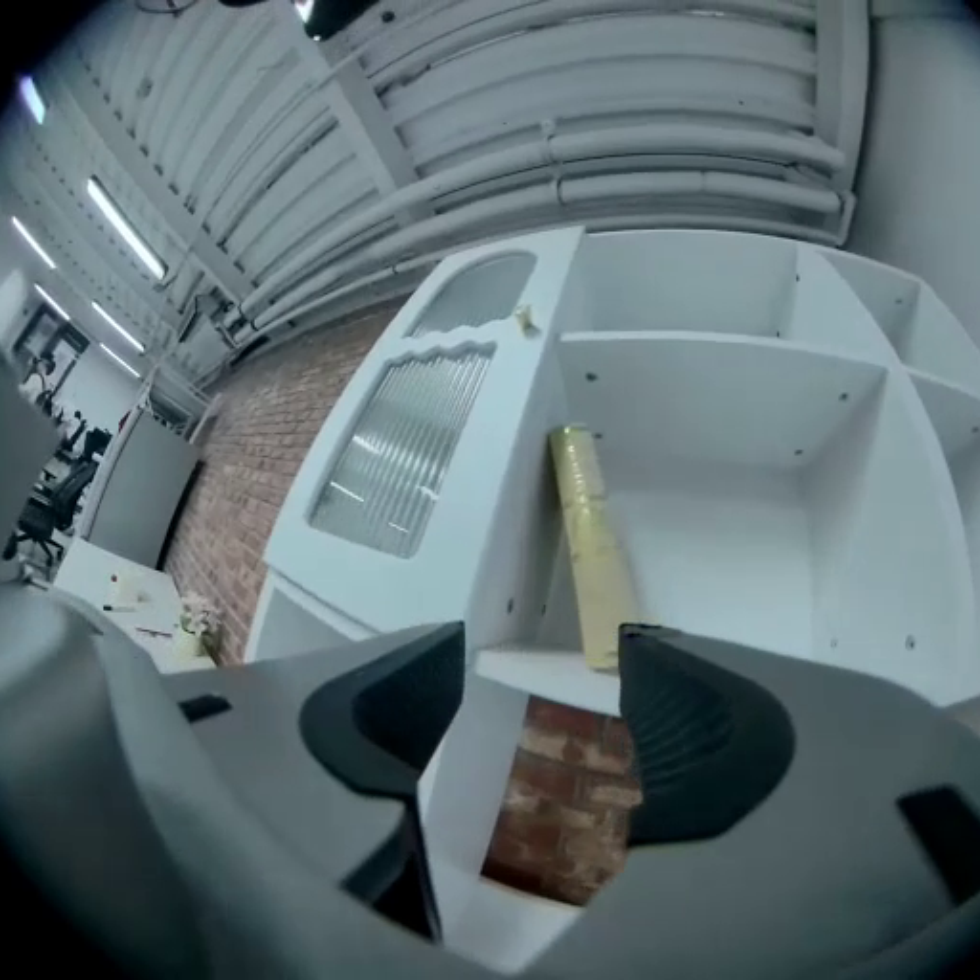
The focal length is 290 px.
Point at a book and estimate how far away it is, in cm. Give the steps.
Position in the image: (586, 546)
Edge pixels: (566, 553), (619, 545)
Apparent span = sqrt((619 - 566)^2 + (553 - 545)^2) = 54 px
Real span ≈ 4.6 cm
Depth = focal length * real span / apparent span = 290 * 4.6 / 54 = 24.7 cm
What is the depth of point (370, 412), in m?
0.33
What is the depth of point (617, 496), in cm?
45.5
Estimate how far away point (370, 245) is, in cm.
104.3
